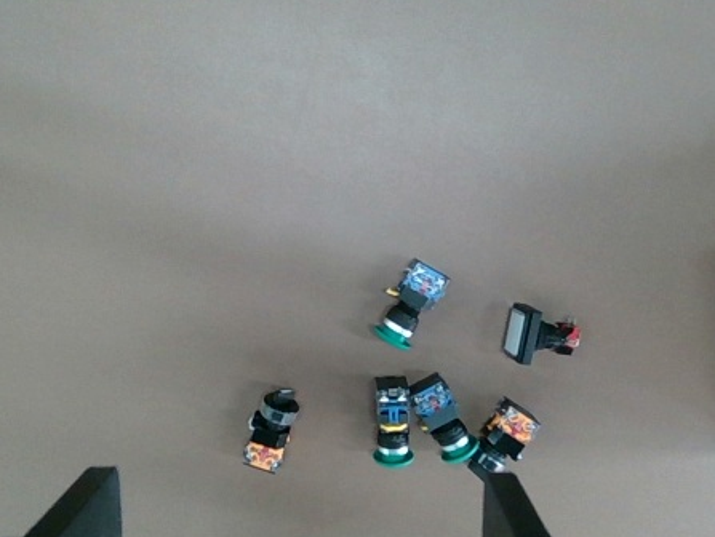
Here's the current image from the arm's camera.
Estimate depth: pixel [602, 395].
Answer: It's 23.5 in away.
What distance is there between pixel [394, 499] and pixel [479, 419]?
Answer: Straight line: 4.6 in.
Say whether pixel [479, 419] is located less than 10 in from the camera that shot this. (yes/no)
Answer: no
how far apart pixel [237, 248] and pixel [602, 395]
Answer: Estimated: 14.7 in.
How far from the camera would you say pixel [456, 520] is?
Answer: It's about 24.2 in away.
